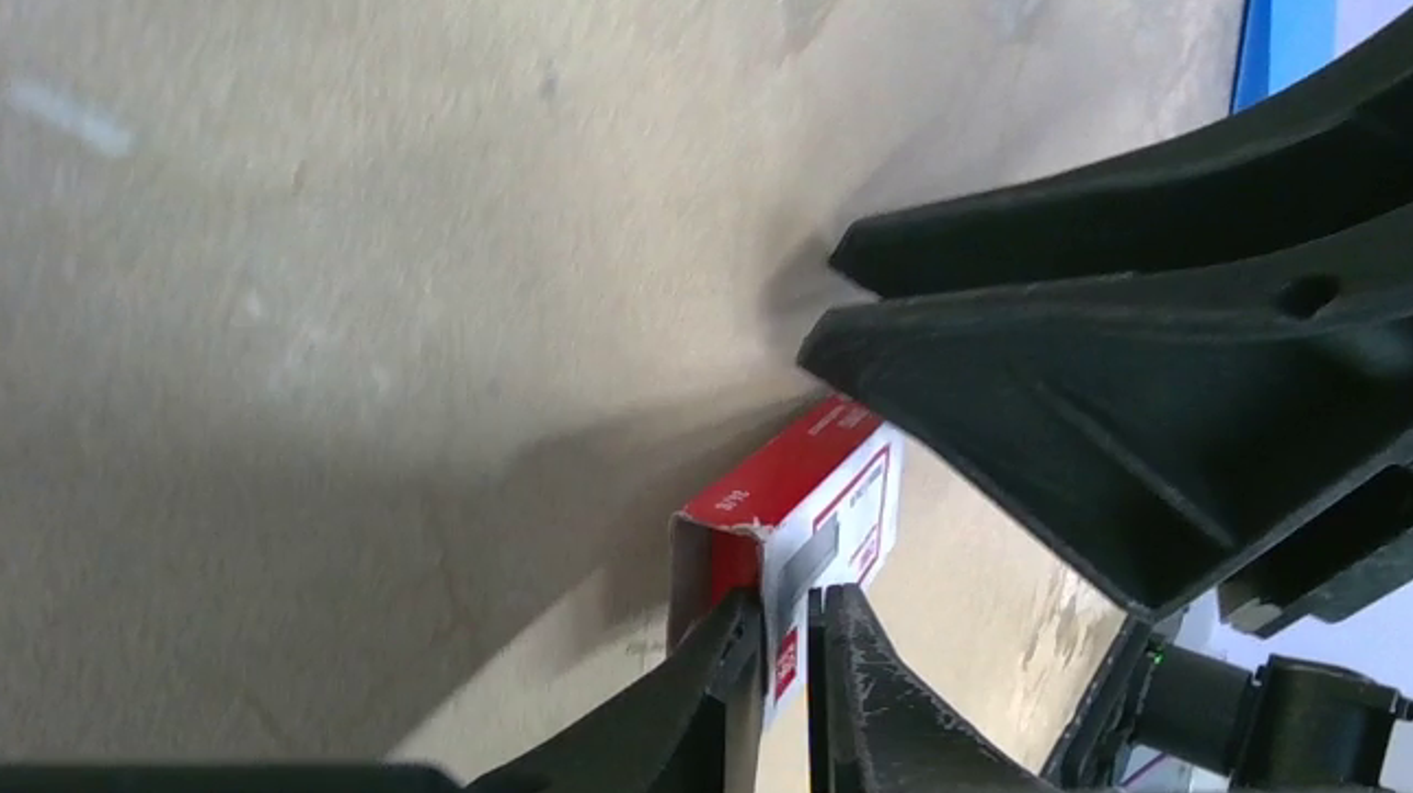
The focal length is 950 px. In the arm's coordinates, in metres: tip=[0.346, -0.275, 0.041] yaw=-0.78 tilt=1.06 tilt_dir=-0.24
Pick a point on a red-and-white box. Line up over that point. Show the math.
Red-and-white box: at (785, 531)
Spot straight below the gripper: (648, 552)
Gap right in the image ≈ -0.001 m
Gap up in the image ≈ 0.013 m
Image right, in the arm's axes = (cos(yaw), sin(yaw)) = (cos(-0.78), sin(-0.78)) = (0.711, -0.703)
Image up, in the arm's axes = (-sin(yaw), cos(yaw)) = (0.703, 0.711)
Move = gap right × image right + gap up × image up = -0.001 × (0.711, -0.703) + 0.013 × (0.703, 0.711) = (0.008, 0.010) m
Goal = tip + move = (0.346, -0.275) + (0.008, 0.010) = (0.354, -0.265) m
Length of the move = √(0.008² + 0.010²) = 0.013 m
Already lined up (within 0.02 m)? 0.013 < 0.02, so yes
